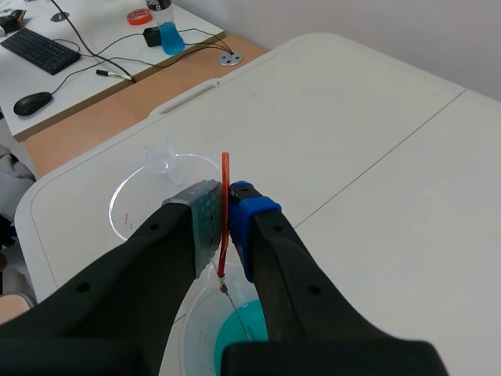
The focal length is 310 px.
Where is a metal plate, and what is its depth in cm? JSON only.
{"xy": [227, 59], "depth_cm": 92.2}
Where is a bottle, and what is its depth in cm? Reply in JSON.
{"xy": [166, 17], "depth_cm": 89.6}
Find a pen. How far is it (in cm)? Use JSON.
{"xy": [99, 72], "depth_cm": 93.1}
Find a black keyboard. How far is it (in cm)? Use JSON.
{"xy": [49, 55], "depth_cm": 102.2}
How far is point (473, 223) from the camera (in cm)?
30.1
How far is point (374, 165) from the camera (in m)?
0.355
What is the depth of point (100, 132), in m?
0.787
